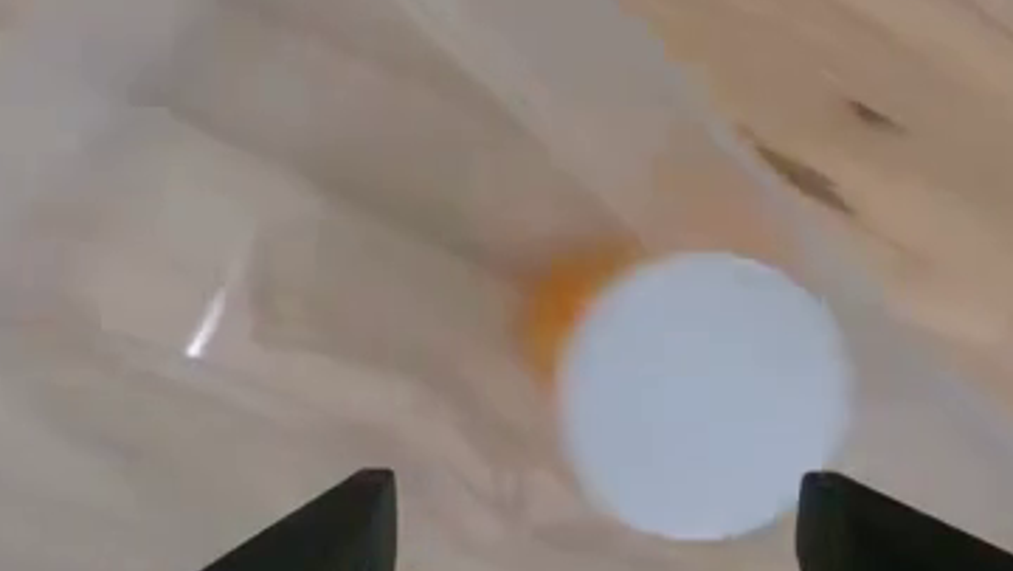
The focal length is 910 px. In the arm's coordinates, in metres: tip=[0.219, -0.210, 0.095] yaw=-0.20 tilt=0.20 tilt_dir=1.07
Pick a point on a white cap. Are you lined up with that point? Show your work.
White cap: at (707, 381)
Where the gripper would land: (581, 438)
Offset right in the image ≈ 0.020 m
Offset up in the image ≈ 0.009 m
Image right, in the arm's axes = (cos(yaw), sin(yaw)) = (cos(-0.20), sin(-0.20)) = (0.980, -0.199)
Image up, in the arm's axes = (-sin(yaw), cos(yaw)) = (0.199, 0.980)
Move = offset right × image right + offset up × image up = 0.020 × (0.980, -0.199) + 0.009 × (0.199, 0.980) = (0.021, 0.005) m
Target = tip + move = (0.219, -0.210) + (0.021, 0.005) = (0.240, -0.205) m
Distance to move = √(0.021² + 0.005²) = 0.022 m
Lined up (within 0.02 m)? 0.022 ≥ 0.02, so no
